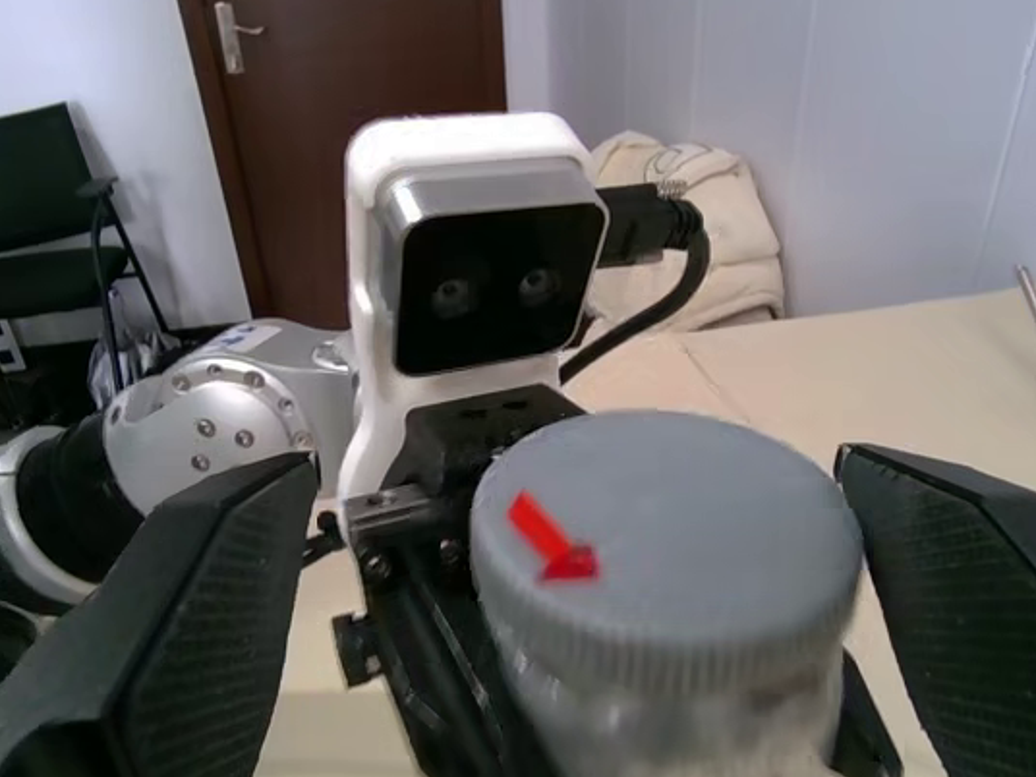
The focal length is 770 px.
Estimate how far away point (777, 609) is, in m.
0.08
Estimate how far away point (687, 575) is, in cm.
8.3
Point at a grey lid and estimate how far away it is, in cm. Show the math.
Position in the image: (723, 540)
Opposite edges: (472, 552), (861, 552)
Apparent span = 861 - 472 = 389 px
Physical span ≈ 4.5 cm
Distance = focal length × physical span / apparent span = 770 × 4.5 / 389 = 8.9 cm
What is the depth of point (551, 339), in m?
0.16
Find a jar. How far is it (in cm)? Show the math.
Position in the image: (669, 559)
Opposite edges: (497, 645), (839, 645)
Apparent span = 839 - 497 = 342 px
Physical span ≈ 3.8 cm
Distance = focal length × physical span / apparent span = 770 × 3.8 / 342 = 8.6 cm
